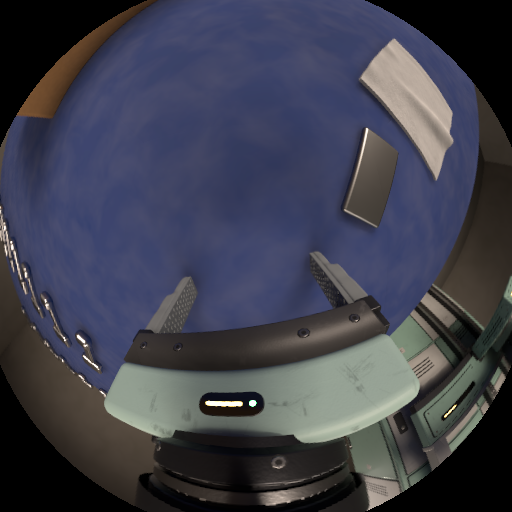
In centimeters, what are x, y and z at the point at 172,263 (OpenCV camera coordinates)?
(-8.1, 0.7, 14.9)

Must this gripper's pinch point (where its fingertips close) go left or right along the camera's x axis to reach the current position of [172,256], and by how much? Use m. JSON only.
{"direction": "left", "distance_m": 0.074}

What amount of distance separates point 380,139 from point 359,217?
0.273ft

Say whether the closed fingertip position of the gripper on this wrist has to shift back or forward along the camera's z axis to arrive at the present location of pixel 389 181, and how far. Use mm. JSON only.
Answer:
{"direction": "back", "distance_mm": 38}

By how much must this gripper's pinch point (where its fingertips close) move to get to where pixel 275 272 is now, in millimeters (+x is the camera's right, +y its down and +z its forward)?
(23, -2, 3)

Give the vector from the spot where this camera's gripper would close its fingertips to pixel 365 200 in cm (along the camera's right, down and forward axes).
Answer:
(10.3, -6.7, -3.0)

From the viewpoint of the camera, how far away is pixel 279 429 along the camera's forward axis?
0.025 meters

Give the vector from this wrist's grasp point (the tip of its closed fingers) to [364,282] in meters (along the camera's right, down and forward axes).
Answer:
(0.131, 0.014, 0.013)

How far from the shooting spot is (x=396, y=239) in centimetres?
14.5

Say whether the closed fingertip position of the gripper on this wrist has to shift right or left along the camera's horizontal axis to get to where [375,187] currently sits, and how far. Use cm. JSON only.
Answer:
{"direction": "right", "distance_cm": 11.5}

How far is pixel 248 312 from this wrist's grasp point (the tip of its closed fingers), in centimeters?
4.9

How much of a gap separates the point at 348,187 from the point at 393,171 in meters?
0.060

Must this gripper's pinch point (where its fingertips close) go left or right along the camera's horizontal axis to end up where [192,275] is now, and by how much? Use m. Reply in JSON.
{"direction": "left", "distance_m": 0.056}

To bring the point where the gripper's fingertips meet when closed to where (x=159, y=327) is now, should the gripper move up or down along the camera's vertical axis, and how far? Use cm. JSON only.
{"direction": "down", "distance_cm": 2.9}

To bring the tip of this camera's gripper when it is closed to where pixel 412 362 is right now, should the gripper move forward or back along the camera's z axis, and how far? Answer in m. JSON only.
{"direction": "forward", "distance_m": 0.092}

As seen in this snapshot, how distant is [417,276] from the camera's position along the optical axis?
6.61 inches

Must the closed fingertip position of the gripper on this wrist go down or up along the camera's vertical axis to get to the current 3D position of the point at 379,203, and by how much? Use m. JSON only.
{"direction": "up", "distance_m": 0.067}

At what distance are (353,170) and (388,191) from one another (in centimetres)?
4.5

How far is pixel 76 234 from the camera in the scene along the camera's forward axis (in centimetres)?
13.0

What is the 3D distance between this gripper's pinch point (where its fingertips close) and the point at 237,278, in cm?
1.4
